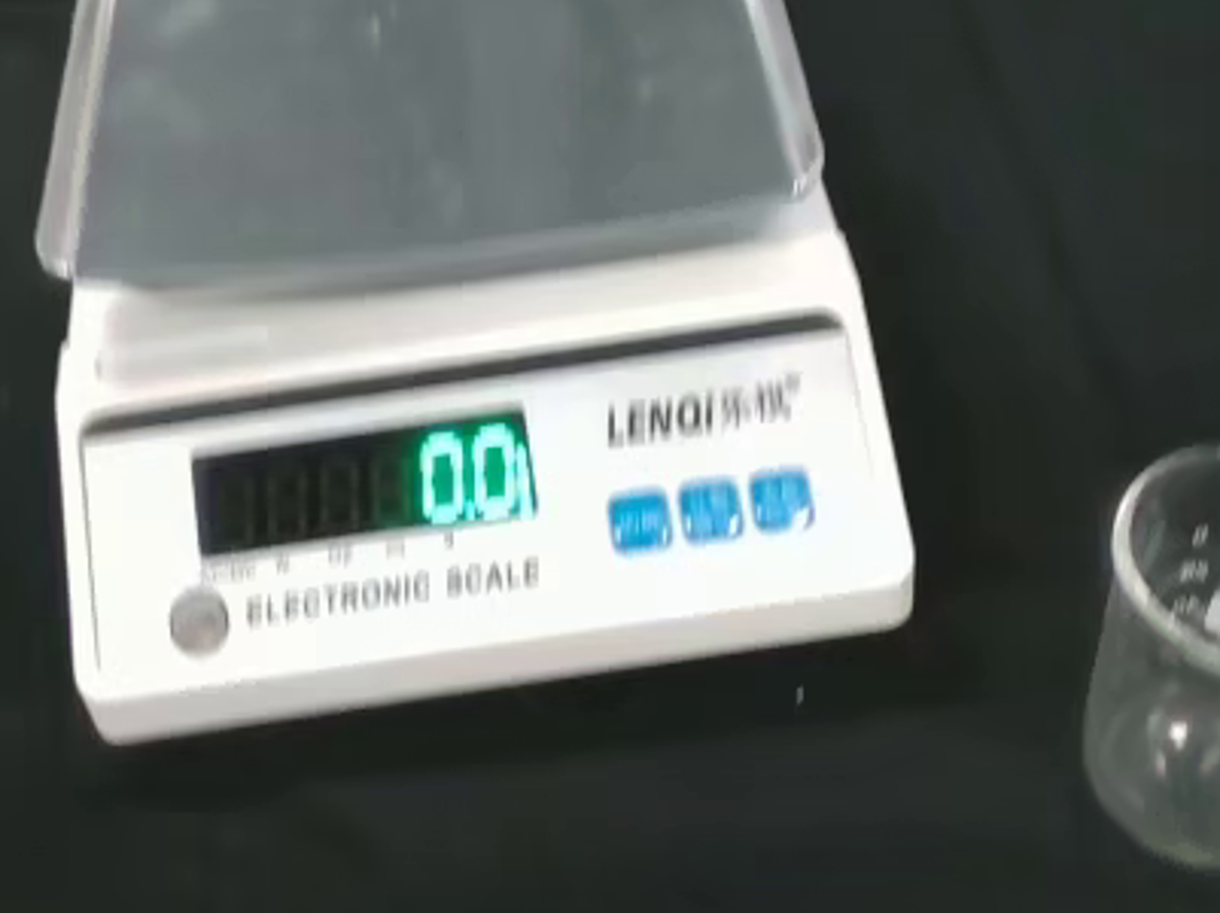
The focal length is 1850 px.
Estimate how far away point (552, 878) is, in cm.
39.1
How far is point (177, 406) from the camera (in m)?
0.430
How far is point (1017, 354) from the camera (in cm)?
48.3
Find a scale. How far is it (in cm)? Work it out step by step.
Location: (454, 287)
Endpoints: (68, 329), (833, 216)
Size in the image = √((833 - 68)² + (329 - 216)²) = 773 px
Actual size ≈ 18.5 cm
Distance = focal length × actual size / size in the image = 1850 × 18.5 / 773 = 44.3 cm
